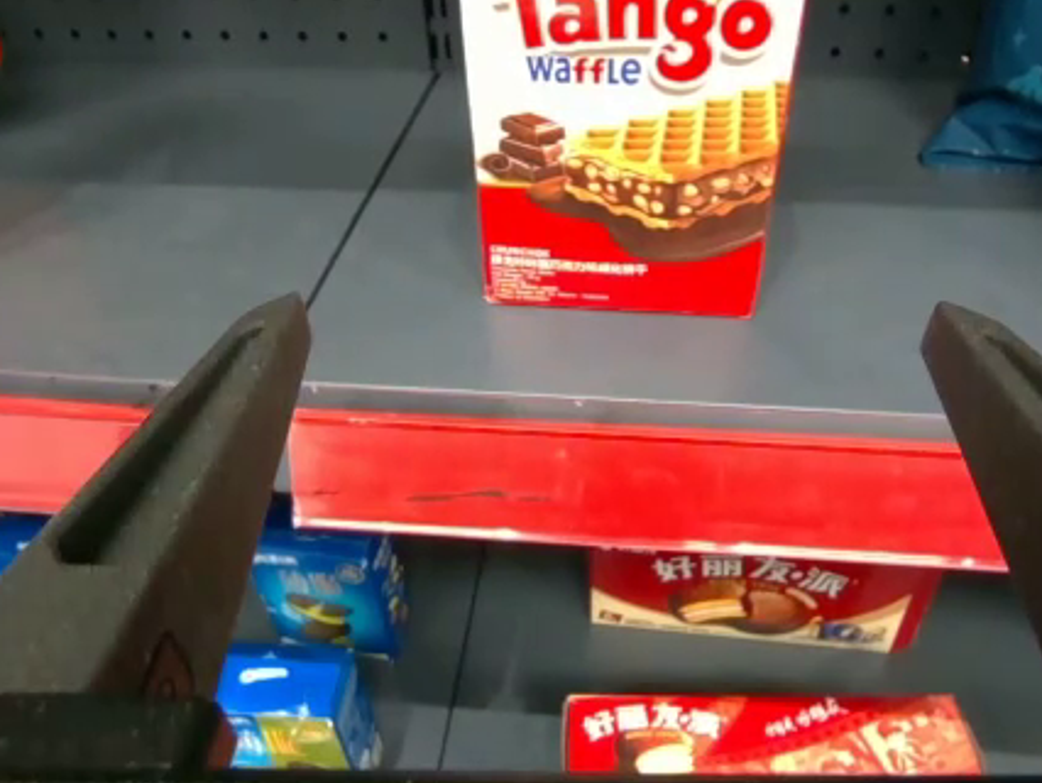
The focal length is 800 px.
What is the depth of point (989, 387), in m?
0.11
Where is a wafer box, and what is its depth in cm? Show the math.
Position in the image: (629, 108)
Opposite edges: (470, 113), (786, 113)
Apparent size = 786 - 470 = 316 px
Real size ~ 10.8 cm
Depth = focal length * real size / apparent size = 800 * 10.8 / 316 = 27.3 cm
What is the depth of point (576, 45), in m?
0.25
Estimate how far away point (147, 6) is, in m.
0.49
